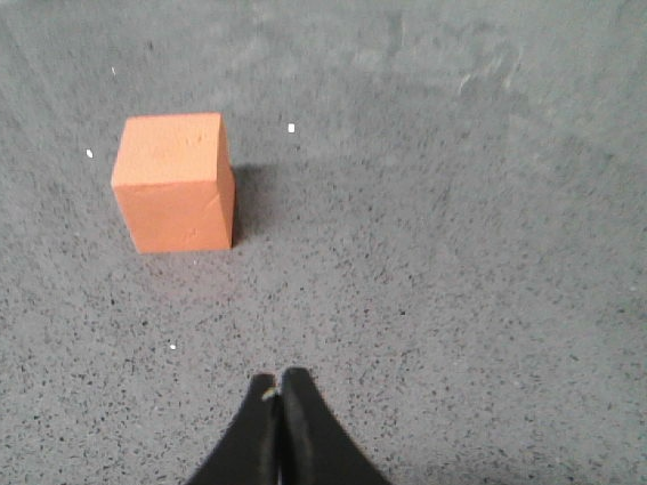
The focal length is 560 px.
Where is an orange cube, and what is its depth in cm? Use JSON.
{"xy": [174, 187], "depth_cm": 31.7}
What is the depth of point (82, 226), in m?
0.381
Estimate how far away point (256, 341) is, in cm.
31.5
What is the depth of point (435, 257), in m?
0.344
